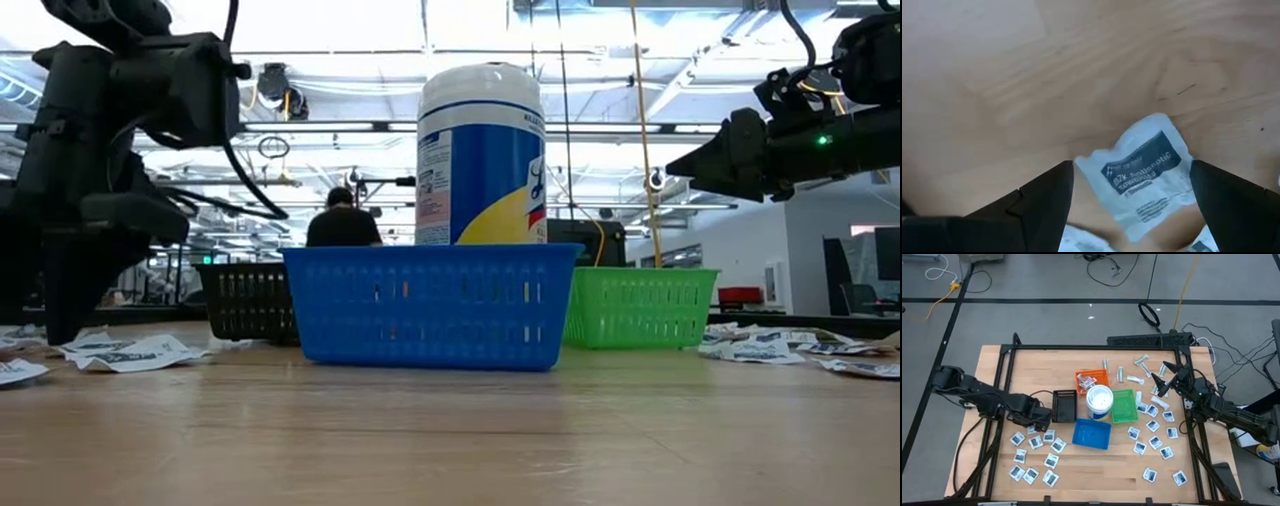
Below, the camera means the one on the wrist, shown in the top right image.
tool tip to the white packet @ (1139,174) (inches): 0.3
